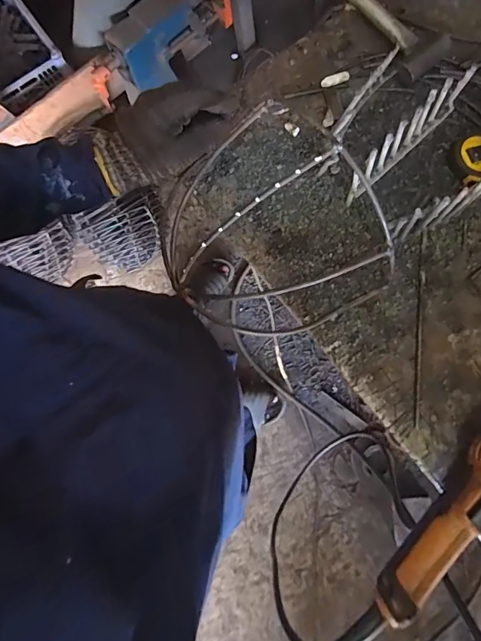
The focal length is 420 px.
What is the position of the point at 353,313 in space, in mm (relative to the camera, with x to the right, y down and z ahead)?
(119, -16, 440)

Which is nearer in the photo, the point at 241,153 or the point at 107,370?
the point at 107,370

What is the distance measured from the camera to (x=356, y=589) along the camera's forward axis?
127.0 centimetres

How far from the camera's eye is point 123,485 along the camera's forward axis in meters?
0.294

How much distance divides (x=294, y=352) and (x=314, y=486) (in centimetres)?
34.5

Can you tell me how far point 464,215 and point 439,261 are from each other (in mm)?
64

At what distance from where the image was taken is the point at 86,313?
13.17 inches

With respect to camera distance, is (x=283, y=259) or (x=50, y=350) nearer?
(x=50, y=350)

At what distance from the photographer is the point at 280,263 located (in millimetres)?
445

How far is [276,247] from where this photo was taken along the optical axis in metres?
0.446

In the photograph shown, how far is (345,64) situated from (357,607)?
126.8 cm

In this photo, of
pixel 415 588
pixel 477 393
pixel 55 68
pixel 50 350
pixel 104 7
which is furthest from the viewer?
pixel 55 68

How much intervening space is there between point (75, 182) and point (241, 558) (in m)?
1.167

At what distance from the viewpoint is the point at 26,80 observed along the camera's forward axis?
1.161 m

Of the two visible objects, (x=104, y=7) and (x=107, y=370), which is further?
(x=104, y=7)

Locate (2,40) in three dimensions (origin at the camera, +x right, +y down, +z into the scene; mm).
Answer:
(-778, -926, 1271)

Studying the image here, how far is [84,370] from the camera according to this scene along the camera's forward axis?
1.036 feet

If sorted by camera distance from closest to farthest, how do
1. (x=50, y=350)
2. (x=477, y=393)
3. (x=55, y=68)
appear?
1. (x=50, y=350)
2. (x=477, y=393)
3. (x=55, y=68)

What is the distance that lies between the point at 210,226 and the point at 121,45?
1.917ft

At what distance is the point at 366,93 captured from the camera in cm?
39.7

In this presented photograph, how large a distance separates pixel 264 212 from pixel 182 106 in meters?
0.140

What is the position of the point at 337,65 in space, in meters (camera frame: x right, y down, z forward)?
(0.119, -0.316, 0.444)

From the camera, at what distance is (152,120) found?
0.398 meters
